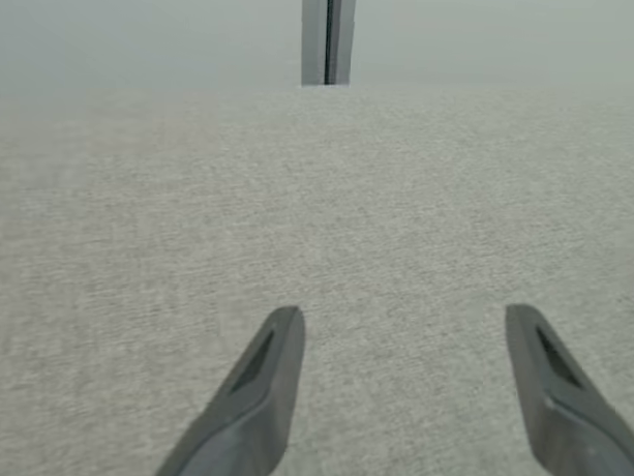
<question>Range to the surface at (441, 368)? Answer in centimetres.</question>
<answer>about 15.2 centimetres</answer>
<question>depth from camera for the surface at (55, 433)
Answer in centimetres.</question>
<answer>about 13.8 centimetres</answer>
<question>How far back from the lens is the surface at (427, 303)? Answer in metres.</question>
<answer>about 0.175 metres</answer>
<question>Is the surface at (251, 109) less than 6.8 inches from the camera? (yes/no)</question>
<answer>no</answer>
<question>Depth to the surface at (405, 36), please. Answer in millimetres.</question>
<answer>about 672 millimetres</answer>
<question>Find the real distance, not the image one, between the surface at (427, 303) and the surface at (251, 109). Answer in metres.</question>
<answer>about 0.180 metres</answer>
